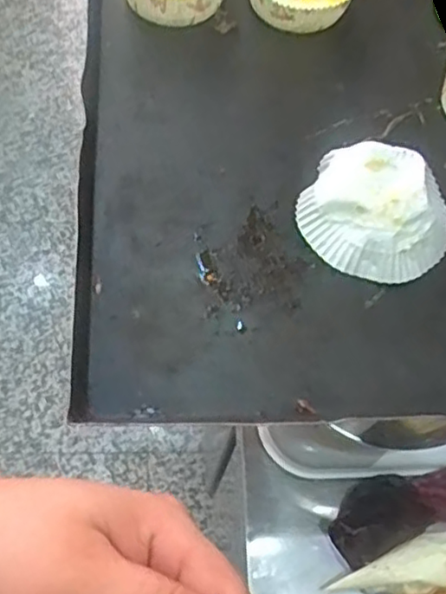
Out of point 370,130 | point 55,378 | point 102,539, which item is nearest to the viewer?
point 102,539

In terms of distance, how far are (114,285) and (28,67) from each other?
1773 millimetres

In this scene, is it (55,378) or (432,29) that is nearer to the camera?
(432,29)

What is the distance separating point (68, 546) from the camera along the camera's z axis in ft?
0.749

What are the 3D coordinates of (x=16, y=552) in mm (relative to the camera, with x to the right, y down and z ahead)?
(-75, 93, 229)

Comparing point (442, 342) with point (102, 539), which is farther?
point (442, 342)

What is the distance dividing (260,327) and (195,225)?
93mm

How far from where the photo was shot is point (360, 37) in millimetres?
614

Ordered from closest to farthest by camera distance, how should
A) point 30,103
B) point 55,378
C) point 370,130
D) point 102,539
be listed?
point 102,539, point 370,130, point 55,378, point 30,103

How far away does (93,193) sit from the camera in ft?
1.586

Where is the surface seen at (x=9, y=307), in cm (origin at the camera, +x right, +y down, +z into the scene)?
(-52.7, 2.7, 158.4)

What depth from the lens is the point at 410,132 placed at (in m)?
0.550

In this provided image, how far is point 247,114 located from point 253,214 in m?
0.097

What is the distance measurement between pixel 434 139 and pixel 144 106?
9.34 inches

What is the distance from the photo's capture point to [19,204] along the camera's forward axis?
1.744 meters

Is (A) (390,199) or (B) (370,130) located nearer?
(A) (390,199)

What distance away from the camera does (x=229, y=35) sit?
1.928 feet

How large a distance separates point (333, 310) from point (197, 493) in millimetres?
1059

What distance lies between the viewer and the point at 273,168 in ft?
1.705

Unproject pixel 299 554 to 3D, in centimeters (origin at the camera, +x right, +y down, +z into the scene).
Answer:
(7.4, 25.1, 62.7)

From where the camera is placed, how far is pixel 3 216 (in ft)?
5.665

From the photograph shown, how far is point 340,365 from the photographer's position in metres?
0.443

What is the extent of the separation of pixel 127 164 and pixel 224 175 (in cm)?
7.5
